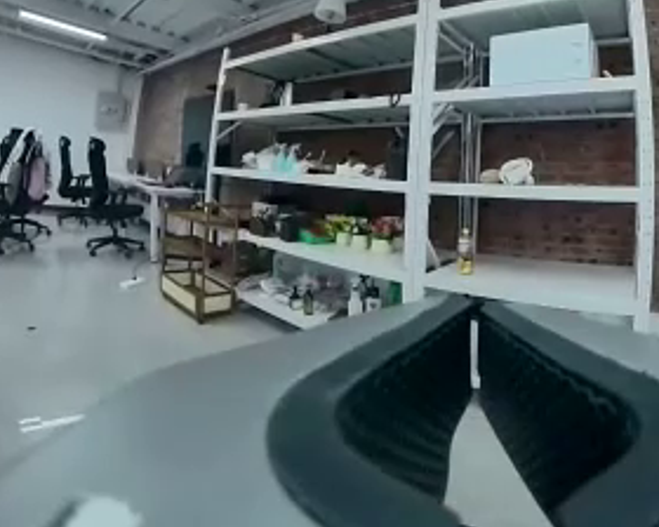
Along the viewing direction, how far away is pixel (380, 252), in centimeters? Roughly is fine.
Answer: Around 207 cm.
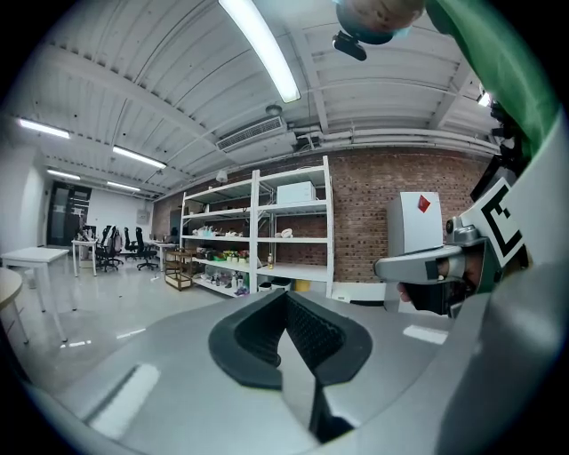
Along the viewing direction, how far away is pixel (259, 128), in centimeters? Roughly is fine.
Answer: Around 175 cm.
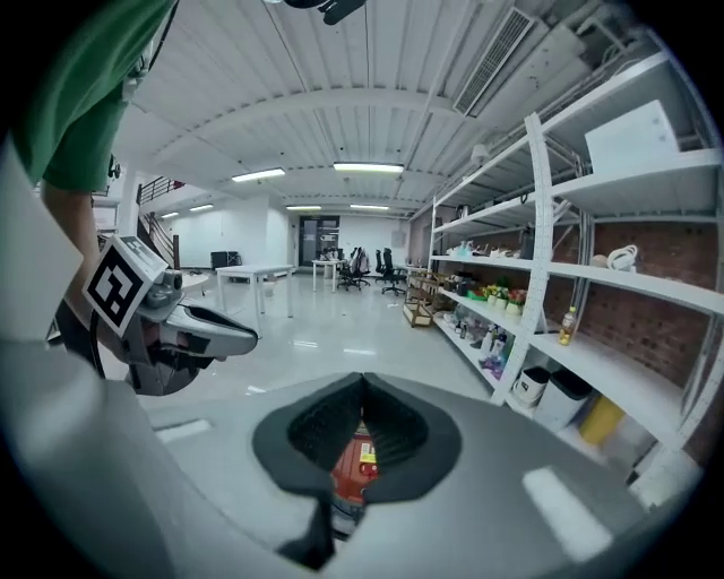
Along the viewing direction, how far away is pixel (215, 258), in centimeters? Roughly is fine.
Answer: Around 423 cm.
